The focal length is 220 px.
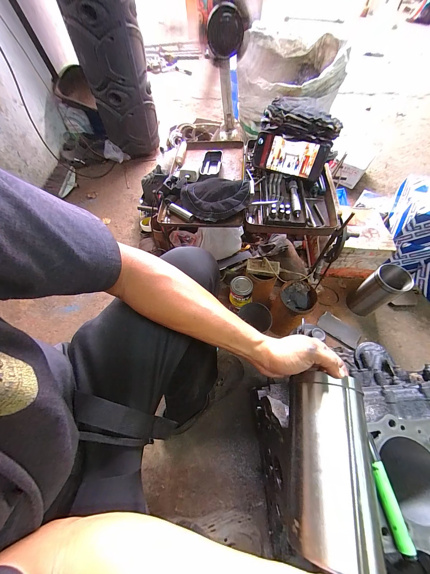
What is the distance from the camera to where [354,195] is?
1131 millimetres

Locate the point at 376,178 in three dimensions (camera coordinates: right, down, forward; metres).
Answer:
(0.858, -0.577, 1.170)

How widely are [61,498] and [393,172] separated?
170.2 cm

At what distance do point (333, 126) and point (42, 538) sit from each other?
784 mm

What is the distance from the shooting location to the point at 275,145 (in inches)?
20.40

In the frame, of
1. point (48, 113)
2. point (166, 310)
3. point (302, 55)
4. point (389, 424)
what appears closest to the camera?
point (166, 310)

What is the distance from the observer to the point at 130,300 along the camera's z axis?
1.046 feet

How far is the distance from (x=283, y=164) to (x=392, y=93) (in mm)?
1874

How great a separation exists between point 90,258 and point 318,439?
0.34 metres

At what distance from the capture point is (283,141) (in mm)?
510

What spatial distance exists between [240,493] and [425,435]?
43.4 centimetres

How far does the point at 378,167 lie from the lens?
3.923 ft

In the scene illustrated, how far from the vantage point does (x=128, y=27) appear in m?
0.90

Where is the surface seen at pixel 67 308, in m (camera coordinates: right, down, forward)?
(-0.529, 0.078, 0.793)

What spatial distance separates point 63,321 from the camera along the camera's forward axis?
0.76 meters

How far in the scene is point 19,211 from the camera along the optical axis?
183 millimetres

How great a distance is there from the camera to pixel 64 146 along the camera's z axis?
1.26 meters

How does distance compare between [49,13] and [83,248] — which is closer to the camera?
[83,248]

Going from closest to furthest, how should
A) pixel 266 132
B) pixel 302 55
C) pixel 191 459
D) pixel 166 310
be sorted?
pixel 166 310 → pixel 266 132 → pixel 191 459 → pixel 302 55

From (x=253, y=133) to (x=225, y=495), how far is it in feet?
3.73

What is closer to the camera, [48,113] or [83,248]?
[83,248]

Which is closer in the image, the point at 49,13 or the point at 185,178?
the point at 185,178

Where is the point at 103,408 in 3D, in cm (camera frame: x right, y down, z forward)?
(-15.3, 16.7, 30.2)
